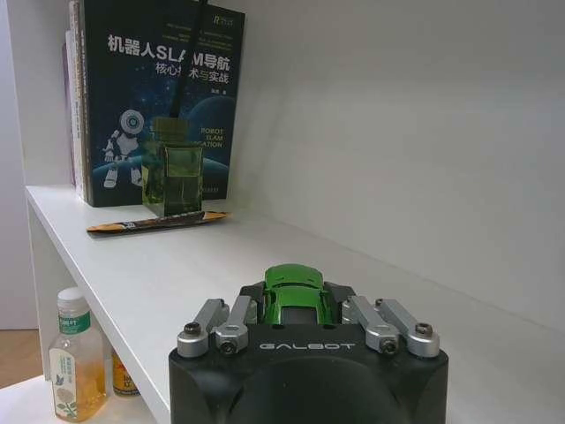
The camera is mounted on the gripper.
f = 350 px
What's the z-distance of the point at (380, 197) from the camera?
1) 33.1 cm 2) 70.1 cm 3) 15.6 cm 4) 148.4 cm
1
Not the pixel distance, the real one: how far is the point at (119, 373) from the point at (399, 206)?
1) 52.3 cm 2) 98.9 cm
1
When you look at this photo, can you tell me which of the two, the point at (27, 41) or the point at (382, 152), is positioned farther away from the camera that took it?
1) the point at (382, 152) 2) the point at (27, 41)
2
